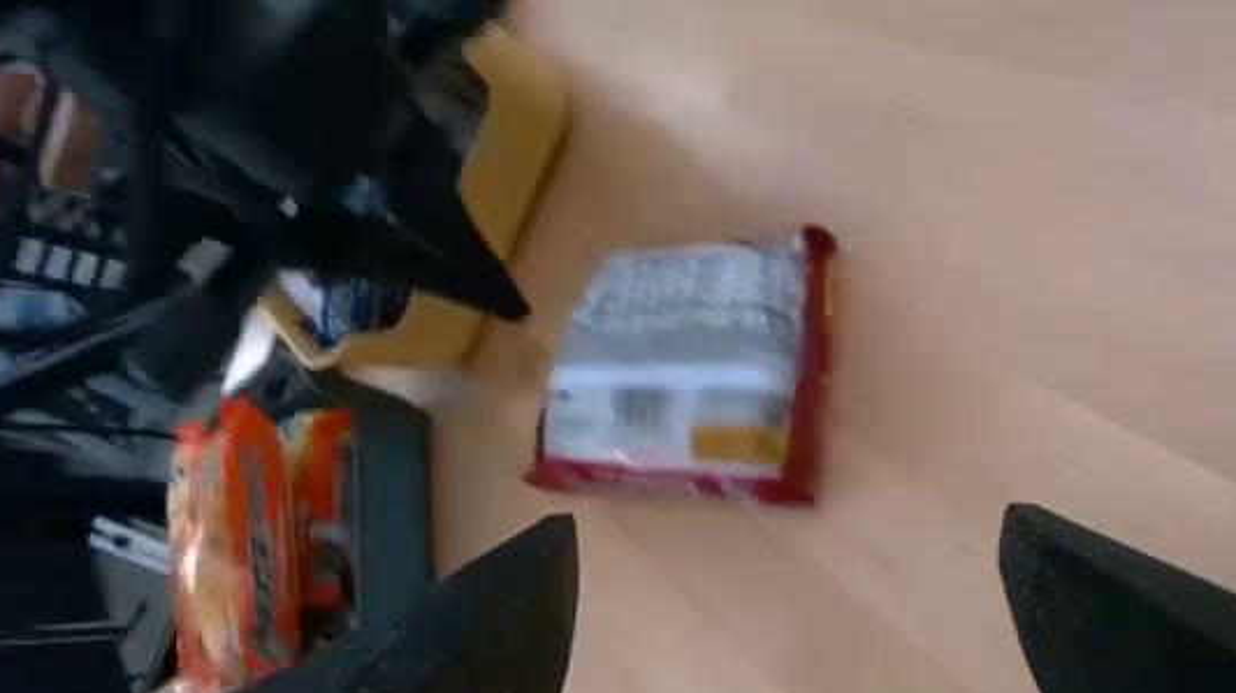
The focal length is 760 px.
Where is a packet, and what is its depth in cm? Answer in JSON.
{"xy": [694, 369], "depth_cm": 28.4}
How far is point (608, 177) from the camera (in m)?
0.386
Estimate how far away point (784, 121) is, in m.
0.319
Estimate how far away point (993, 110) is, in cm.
26.1
